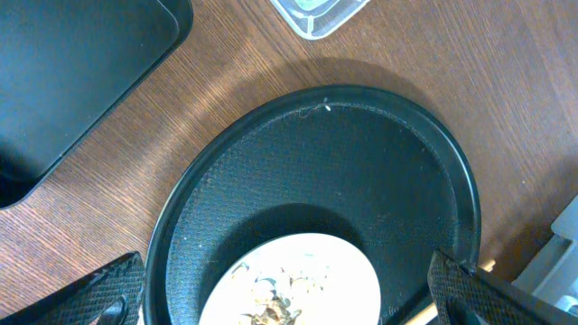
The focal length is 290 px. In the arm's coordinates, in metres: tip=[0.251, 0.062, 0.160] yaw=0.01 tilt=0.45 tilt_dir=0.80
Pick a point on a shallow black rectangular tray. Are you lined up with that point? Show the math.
Shallow black rectangular tray: at (83, 48)
Where the gripper would land: (225, 174)
Error right in the picture ≈ -0.099 m
Error up in the picture ≈ 0.098 m
Picture right, in the arm's axes = (cos(yaw), sin(yaw)) = (cos(0.01), sin(0.01)) = (1.000, 0.010)
Picture up, in the arm's axes = (-sin(yaw), cos(yaw)) = (-0.010, 1.000)
Move = error right * picture right + error up * picture up = -0.099 * (1.000, 0.010) + 0.098 * (-0.010, 1.000) = (-0.100, 0.097) m
Target = tip + move = (0.251, 0.062) + (-0.100, 0.097) = (0.151, 0.159) m
Length of the move = sqrt((-0.100)^2 + 0.097^2) = 0.139 m
Lined up (within 0.02 m)? 0.139 >= 0.02, so no
